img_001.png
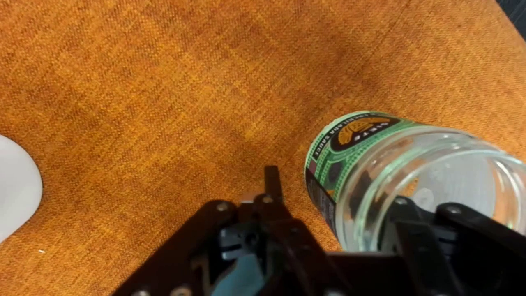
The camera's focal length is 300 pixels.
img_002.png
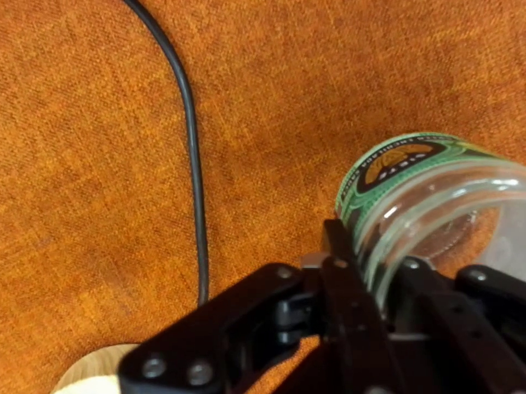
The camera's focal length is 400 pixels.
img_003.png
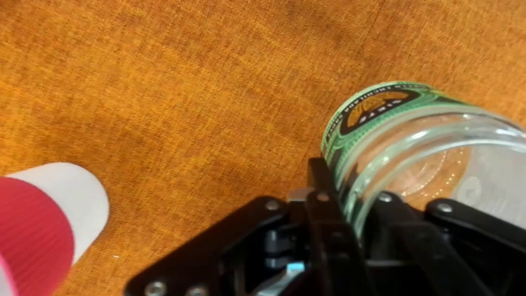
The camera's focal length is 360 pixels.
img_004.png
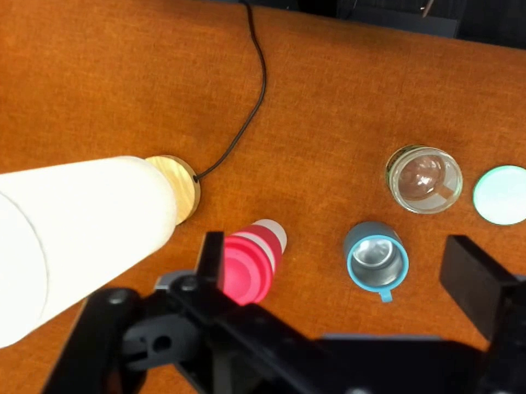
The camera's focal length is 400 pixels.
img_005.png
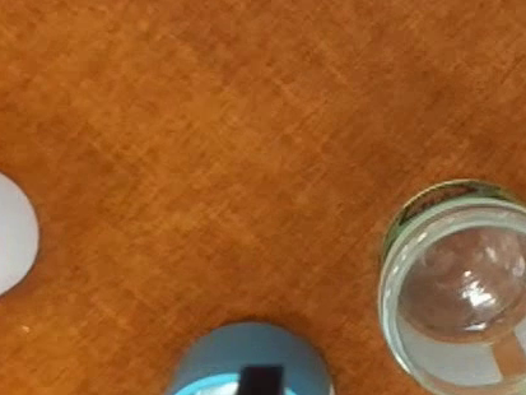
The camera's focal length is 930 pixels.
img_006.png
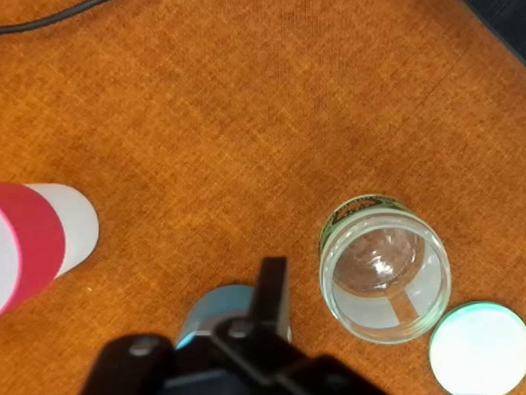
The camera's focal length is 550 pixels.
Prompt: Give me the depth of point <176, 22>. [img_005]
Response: Measured from the camera, point <176, 22> is 48.0 centimeters away.

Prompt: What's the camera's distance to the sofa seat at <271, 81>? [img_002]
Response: The distance from the camera to the sofa seat at <271, 81> comes out to 21.5 centimeters.

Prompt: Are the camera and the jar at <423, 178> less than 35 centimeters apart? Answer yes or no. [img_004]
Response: No

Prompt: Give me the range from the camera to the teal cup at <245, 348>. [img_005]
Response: Looking through the camera, the teal cup at <245, 348> is about 44.3 centimeters away.

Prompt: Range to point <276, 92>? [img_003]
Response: Measured from the camera, point <276, 92> is 28.0 centimeters away.

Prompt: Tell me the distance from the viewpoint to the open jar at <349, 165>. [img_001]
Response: The distance between the lens and the open jar at <349, 165> is 16.2 centimeters.

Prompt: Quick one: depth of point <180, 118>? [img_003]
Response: The depth of point <180, 118> is 27.9 centimeters.

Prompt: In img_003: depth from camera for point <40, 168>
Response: In camera coordinates, point <40, 168> has a depth of 26.6 centimeters.

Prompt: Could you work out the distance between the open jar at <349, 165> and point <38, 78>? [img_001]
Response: Between the open jar at <349, 165> and point <38, 78>, the distance is 19.3 centimeters.

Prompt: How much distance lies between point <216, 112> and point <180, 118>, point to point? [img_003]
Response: In the real scene, point <216, 112> and point <180, 118> are separated by 2.9 centimeters, point to point.

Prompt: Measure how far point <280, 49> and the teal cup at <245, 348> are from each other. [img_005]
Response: distance from point <280, 49> to the teal cup at <245, 348> is roughly 14.9 centimeters

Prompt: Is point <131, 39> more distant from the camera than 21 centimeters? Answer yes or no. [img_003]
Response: Yes

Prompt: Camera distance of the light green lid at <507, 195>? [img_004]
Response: The light green lid at <507, 195> is at a depth of 57.4 centimeters.

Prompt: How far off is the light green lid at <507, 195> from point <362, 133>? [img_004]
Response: Point <362, 133> and the light green lid at <507, 195> are 22.2 centimeters apart.

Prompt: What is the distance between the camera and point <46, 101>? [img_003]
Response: The depth of point <46, 101> is 27.0 centimeters.

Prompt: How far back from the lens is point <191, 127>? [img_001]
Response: Point <191, 127> appears at a camera distance of 20.8 centimeters.

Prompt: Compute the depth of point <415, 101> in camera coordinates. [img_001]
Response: The z-distance from the camera to point <415, 101> is 23.3 centimeters.

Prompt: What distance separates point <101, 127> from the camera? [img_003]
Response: In camera coordinates, point <101, 127> has a depth of 27.8 centimeters.

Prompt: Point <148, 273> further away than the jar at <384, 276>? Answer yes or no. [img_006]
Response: Yes

